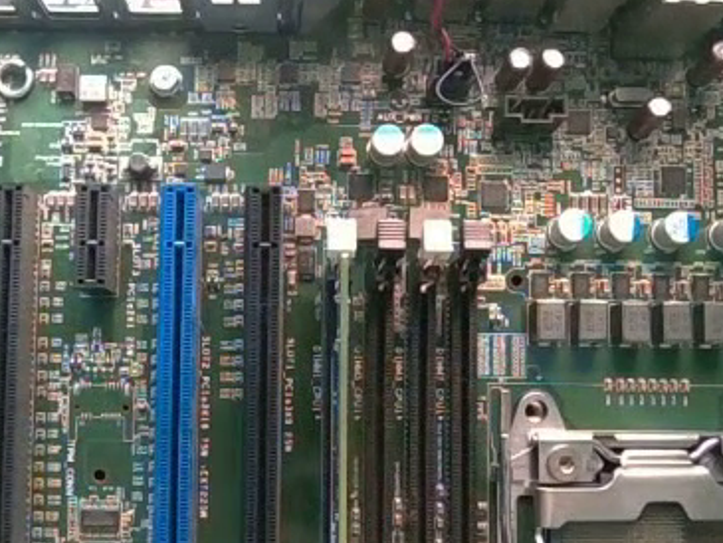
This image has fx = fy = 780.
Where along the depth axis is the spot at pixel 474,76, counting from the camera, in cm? 19.8
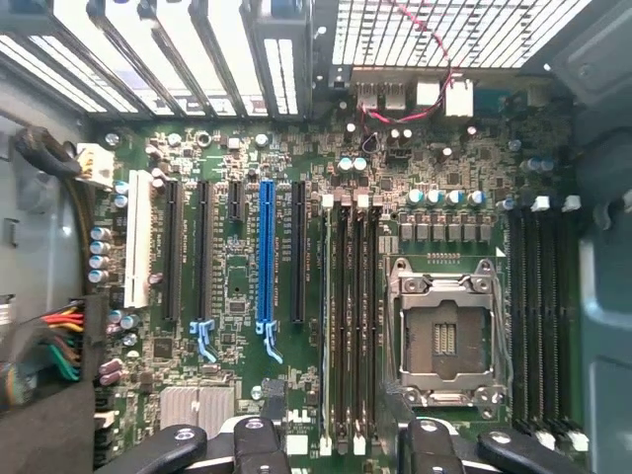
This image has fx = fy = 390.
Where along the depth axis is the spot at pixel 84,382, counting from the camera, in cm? 22.2
